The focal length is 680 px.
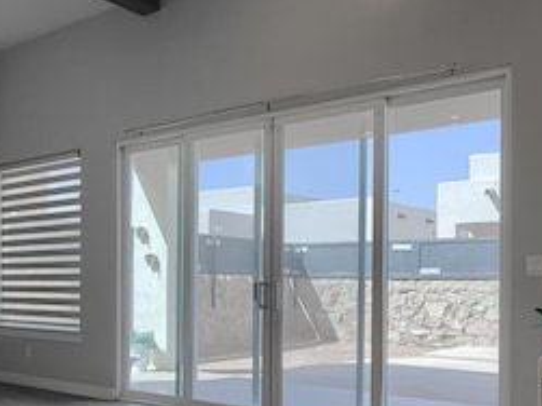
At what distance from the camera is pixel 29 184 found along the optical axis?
7028 millimetres

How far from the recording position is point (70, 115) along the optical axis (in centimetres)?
664

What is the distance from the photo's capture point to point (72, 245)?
6535mm

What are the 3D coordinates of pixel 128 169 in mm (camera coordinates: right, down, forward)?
(-1313, -291, 6221)

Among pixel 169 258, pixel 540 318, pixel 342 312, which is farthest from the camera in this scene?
pixel 169 258

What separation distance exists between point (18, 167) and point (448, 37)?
4613 millimetres

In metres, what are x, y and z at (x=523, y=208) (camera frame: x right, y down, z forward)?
(1.46, 0.05, 4.09)

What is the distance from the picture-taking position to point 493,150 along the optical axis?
14.2ft

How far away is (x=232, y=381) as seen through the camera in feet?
17.4

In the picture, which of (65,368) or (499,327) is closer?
(499,327)

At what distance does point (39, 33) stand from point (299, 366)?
14.1 ft

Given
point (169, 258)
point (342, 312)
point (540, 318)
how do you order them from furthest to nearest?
point (169, 258) > point (342, 312) > point (540, 318)

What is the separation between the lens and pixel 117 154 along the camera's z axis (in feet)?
20.4

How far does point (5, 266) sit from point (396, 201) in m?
4.49

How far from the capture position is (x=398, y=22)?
4668 mm

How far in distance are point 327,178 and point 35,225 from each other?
3.42m

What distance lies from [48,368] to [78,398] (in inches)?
26.1

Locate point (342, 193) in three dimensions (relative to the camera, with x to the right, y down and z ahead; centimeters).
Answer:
(49, -5, 490)

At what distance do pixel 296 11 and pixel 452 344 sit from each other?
8.52 feet

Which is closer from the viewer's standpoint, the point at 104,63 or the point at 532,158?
the point at 532,158

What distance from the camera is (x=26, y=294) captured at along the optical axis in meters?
6.88

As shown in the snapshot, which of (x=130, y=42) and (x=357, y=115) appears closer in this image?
(x=357, y=115)

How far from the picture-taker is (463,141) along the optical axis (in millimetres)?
4471
